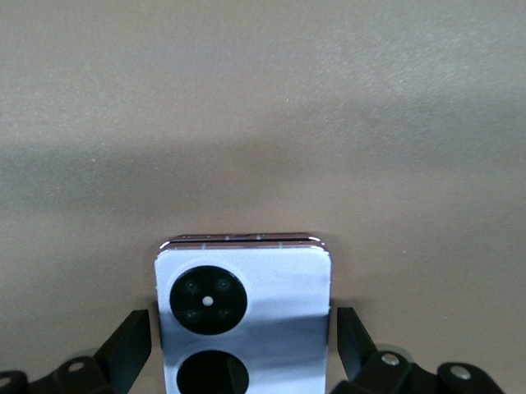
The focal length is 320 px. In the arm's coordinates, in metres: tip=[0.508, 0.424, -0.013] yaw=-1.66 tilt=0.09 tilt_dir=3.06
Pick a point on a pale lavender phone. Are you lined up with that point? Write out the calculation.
Pale lavender phone: pixel (244, 303)
Going straight down, the gripper lands at: (244, 313)
Error right in the picture ≈ 0.002 m
Error up in the picture ≈ 0.021 m
Picture right, in the arm's axes = (cos(yaw), sin(yaw)) = (cos(-1.66), sin(-1.66)) = (-0.089, -0.996)
Picture up, in the arm's axes = (-sin(yaw), cos(yaw)) = (0.996, -0.089)
Move = error right · picture right + error up · picture up = 0.002 · (-0.089, -0.996) + 0.021 · (0.996, -0.089) = (0.021, -0.004) m
New position = tip + move = (0.508, 0.424) + (0.021, -0.004) = (0.529, 0.420) m
Length of the move = √(0.021² + (-0.004)²) = 0.021 m
Lined up (within 0.02 m)? 0.021 ≥ 0.02, so no
